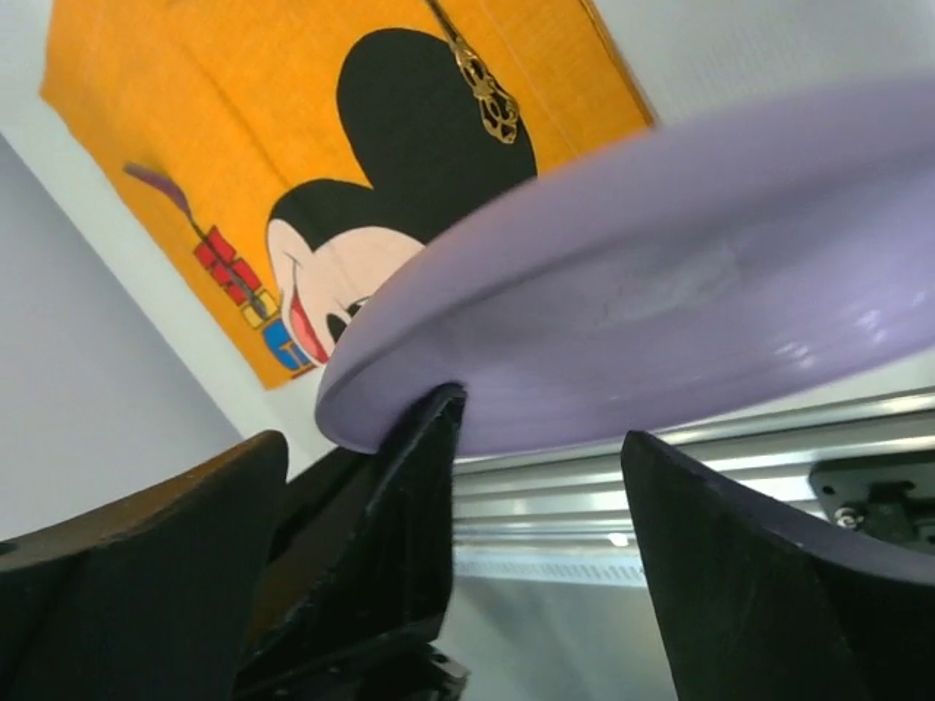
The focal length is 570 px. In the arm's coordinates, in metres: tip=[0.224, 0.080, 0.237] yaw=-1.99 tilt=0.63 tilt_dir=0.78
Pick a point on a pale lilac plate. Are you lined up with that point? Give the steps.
Pale lilac plate: pixel (552, 305)
Where the gripper would land if lowered vertically: (547, 337)
Gap right in the image ≈ 0.003 m
Gap up in the image ≈ 0.016 m
Image right, in the arm's axes = (cos(yaw), sin(yaw)) = (cos(-1.99), sin(-1.99)) = (-0.407, -0.913)
Image up, in the arm's axes = (-sin(yaw), cos(yaw)) = (0.913, -0.407)
Move = gap right × image right + gap up × image up = 0.003 × (-0.407, -0.913) + 0.016 × (0.913, -0.407) = (0.013, -0.009) m
New position = tip + move = (0.224, 0.080) + (0.013, -0.009) = (0.237, 0.071) m
Length of the move = √(0.013² + (-0.009)²) = 0.016 m
Lined up (within 0.02 m)? 0.016 < 0.02, so yes
